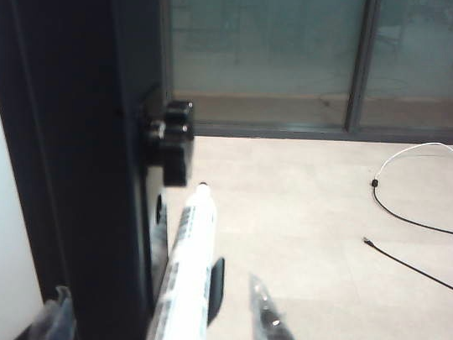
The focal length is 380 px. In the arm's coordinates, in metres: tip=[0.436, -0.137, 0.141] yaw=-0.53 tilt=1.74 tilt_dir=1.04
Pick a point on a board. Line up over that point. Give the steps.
Board: pixel (76, 144)
Where the gripper would land: (162, 323)
Error right in the picture ~ -0.017 m
Error up in the picture ~ 0.000 m
Picture right, in the arm's axes = (cos(yaw), sin(yaw)) = (cos(-0.53), sin(-0.53)) = (0.863, -0.506)
Picture up, in the arm's axes = (-sin(yaw), cos(yaw)) = (0.506, 0.863)
Move = error right * picture right + error up * picture up = -0.017 * (0.863, -0.506) + 0.000 * (0.506, 0.863) = (-0.015, 0.009) m
New position = tip + move = (0.436, -0.137) + (-0.015, 0.009) = (0.421, -0.128) m
Distance to move = sqrt((-0.015)**2 + 0.009**2) = 0.017 m
Lined up before the move (within 0.02 m)? 0.017 < 0.02, so yes
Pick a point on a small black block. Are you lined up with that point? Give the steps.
Small black block: pixel (172, 140)
Where the gripper would land: (162, 323)
Error right in the picture ~ 0.003 m
Error up in the picture ~ 0.010 m
Picture right, in the arm's axes = (cos(yaw), sin(yaw)) = (cos(-0.53), sin(-0.53)) = (0.863, -0.506)
Picture up, in the arm's axes = (-sin(yaw), cos(yaw)) = (0.506, 0.863)
Move = error right * picture right + error up * picture up = 0.003 * (0.863, -0.506) + 0.010 * (0.506, 0.863) = (0.008, 0.007) m
New position = tip + move = (0.436, -0.137) + (0.008, 0.007) = (0.444, -0.130) m
Distance to move = sqrt(0.008**2 + 0.007**2) = 0.011 m
Lined up (within 0.02 m)? 0.011 < 0.02, so yes
